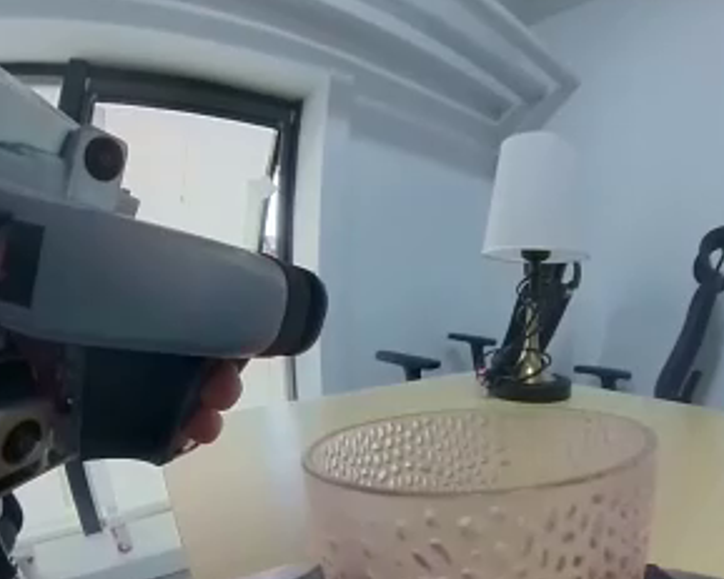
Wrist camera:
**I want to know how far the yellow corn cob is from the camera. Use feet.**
I don't see any yellow corn cob in this image.

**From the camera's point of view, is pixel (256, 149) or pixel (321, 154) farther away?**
I'd go with pixel (256, 149).

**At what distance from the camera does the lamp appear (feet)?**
Estimated at 1.6 feet.

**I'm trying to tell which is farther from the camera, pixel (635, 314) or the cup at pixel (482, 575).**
Pixel (635, 314), by depth.

